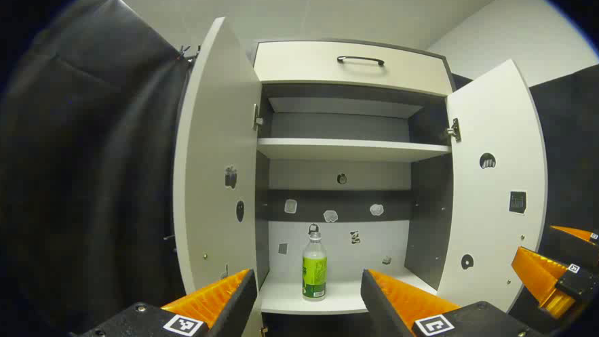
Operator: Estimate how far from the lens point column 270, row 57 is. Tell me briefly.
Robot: Depth: 0.472 m.
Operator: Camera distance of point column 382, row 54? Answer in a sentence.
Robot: It's about 0.455 m away.
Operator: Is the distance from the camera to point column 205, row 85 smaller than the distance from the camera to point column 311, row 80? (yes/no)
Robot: Yes.
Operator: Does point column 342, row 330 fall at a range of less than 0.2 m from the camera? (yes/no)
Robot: No.
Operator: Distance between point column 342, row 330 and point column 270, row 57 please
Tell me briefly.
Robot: Approximately 0.897 m.
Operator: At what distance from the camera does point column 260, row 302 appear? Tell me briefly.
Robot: Depth: 0.427 m.
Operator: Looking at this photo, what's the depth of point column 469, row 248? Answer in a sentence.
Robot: Point column 469, row 248 sits about 0.313 m away.
